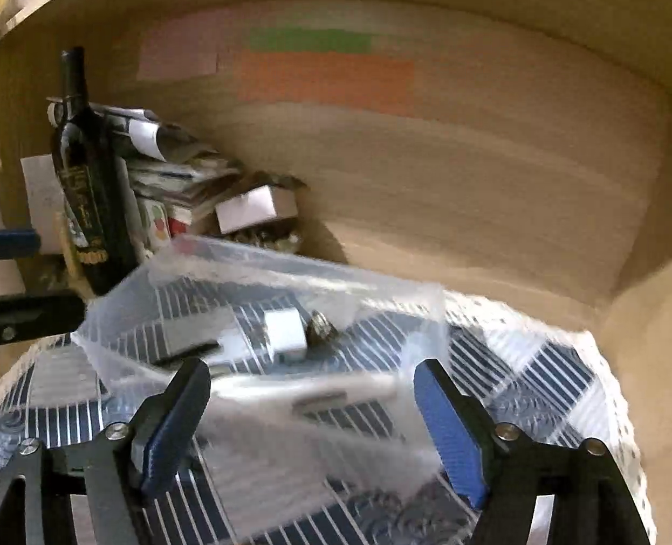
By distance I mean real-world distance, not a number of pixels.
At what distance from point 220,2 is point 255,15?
0.055m

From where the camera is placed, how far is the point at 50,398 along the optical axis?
190 millimetres

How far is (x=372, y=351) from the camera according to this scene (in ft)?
0.994

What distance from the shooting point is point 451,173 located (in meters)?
0.333

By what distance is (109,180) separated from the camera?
28.3 centimetres

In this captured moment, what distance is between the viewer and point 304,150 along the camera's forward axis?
1.209 feet

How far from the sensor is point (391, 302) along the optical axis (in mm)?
342

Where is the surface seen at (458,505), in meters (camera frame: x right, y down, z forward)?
(0.090, 0.162, 0.180)

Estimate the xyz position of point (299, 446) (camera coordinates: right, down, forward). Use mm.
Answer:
(-20, 101, 172)

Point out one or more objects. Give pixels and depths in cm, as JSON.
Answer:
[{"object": "white plug", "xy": [286, 335], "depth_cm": 26.6}, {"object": "dark bottle", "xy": [85, 194], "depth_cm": 25.8}]

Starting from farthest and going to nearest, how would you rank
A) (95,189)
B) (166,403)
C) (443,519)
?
(95,189) → (443,519) → (166,403)

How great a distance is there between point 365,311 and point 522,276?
0.201 metres

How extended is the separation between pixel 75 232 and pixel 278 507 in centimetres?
32.9

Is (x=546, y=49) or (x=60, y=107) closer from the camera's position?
(x=546, y=49)

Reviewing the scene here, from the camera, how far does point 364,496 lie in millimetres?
185

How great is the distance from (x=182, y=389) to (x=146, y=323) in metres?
0.244

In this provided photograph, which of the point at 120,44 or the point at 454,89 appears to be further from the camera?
the point at 120,44

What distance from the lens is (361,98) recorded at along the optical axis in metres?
0.320
